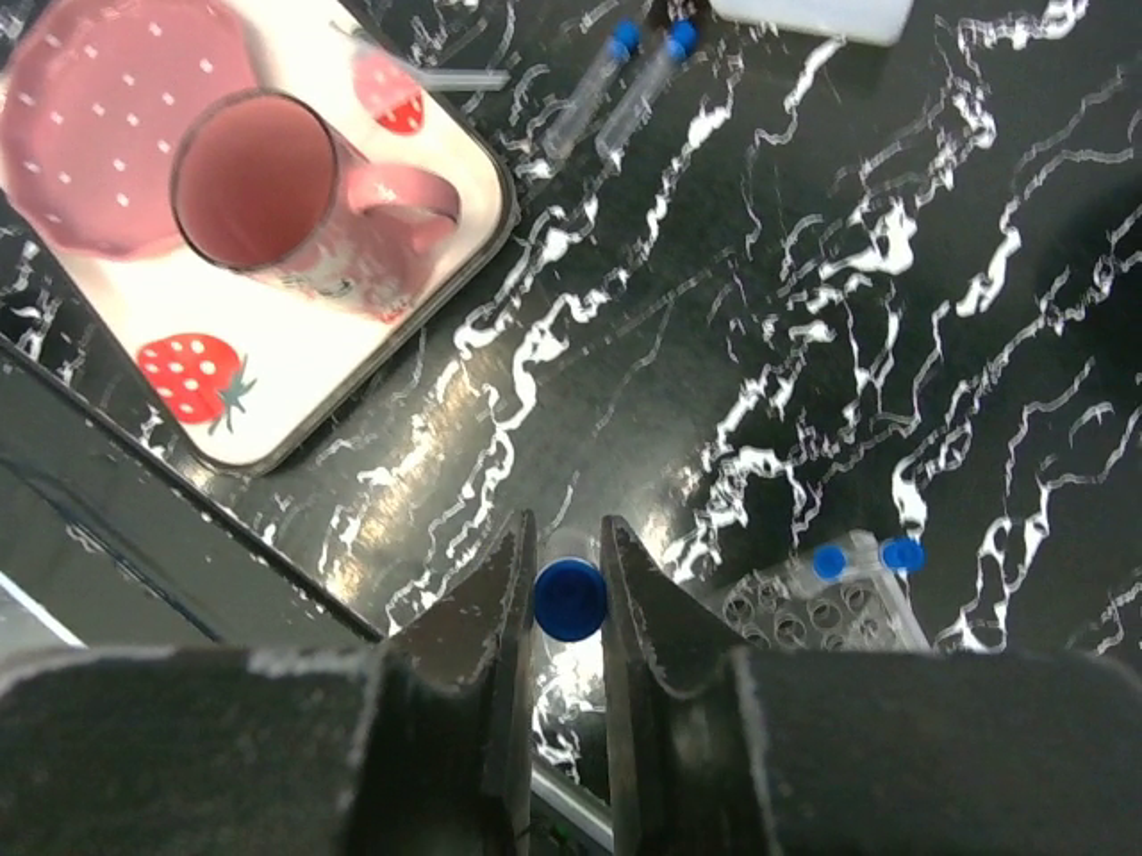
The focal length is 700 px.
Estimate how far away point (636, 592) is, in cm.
9.7
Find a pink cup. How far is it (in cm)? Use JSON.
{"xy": [279, 204], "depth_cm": 37.2}
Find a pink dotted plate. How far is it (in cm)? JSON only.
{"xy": [113, 79], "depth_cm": 47.1}
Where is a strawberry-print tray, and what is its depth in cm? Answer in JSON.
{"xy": [279, 357], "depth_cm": 44.2}
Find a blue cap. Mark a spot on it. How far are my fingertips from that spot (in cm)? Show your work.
Where the fingertips would meet: pixel (569, 526), depth ≈ 14.9 cm
Blue cap: pixel (568, 587), depth ≈ 11.6 cm
Forward = object depth - fingertip depth = 11.6 - 14.9 = -3.3 cm
Right of the fingertips ≈ 0.0 cm
Down from the fingertips ≈ 0.6 cm
Straight-line distance = √(forward² + right² + down²) = √((-3.3)² + 0.0² + 0.6²) = 3.4 cm
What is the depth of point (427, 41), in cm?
44.2
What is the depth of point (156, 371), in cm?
45.2
